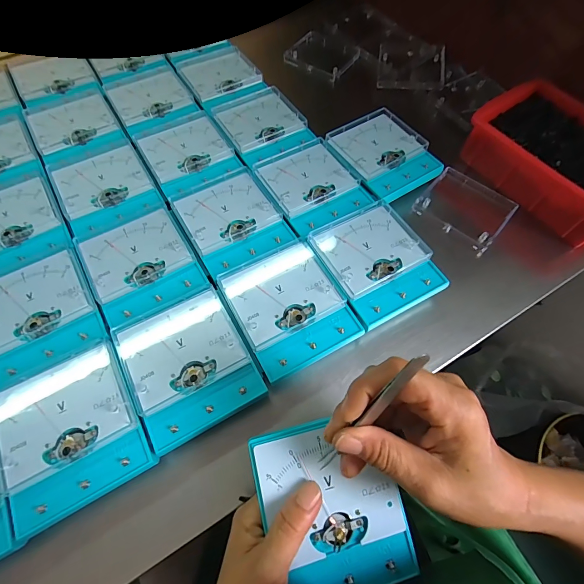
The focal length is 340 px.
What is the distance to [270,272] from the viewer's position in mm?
333

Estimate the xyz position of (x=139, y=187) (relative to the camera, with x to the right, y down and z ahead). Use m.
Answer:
(-0.173, -0.118, 0.383)

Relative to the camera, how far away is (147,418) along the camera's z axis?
27.1 cm

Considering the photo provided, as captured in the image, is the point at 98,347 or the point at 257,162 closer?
the point at 98,347

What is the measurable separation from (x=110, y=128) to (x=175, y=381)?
33.7 centimetres

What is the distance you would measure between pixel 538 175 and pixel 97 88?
1.833 ft

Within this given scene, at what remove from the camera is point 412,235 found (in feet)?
1.147

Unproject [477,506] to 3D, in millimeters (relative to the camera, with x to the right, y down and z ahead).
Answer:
(98, 114, 179)

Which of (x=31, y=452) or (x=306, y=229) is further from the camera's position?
(x=306, y=229)

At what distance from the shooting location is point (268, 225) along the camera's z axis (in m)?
0.364

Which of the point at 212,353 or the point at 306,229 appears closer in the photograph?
the point at 212,353

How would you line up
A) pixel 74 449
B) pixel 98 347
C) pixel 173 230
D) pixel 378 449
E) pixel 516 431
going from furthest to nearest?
pixel 516 431, pixel 173 230, pixel 98 347, pixel 74 449, pixel 378 449

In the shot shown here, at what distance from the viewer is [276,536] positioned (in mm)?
207

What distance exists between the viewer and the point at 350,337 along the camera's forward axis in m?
0.311

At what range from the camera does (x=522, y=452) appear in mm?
822

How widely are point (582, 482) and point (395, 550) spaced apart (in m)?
0.137

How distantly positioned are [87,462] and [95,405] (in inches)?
1.62

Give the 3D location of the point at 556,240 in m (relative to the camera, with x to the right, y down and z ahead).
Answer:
(0.309, -0.060, 0.396)

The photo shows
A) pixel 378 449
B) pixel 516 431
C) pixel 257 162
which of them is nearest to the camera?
pixel 378 449

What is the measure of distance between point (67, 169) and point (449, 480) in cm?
46.8

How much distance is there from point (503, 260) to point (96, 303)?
0.443m

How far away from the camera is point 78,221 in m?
0.361

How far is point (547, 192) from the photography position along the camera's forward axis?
1.247 ft
